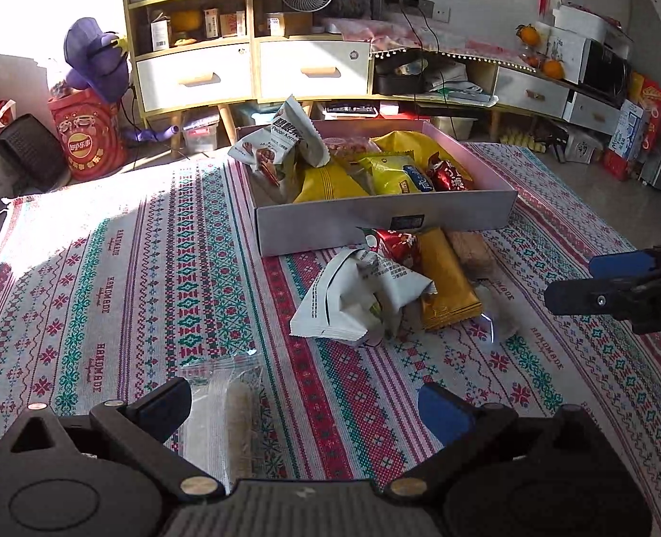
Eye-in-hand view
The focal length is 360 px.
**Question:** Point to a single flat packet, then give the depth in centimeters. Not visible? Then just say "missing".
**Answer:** (225, 404), 16.2 centimeters

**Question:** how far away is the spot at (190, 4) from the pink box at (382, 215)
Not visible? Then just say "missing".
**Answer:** 112.9 centimeters.

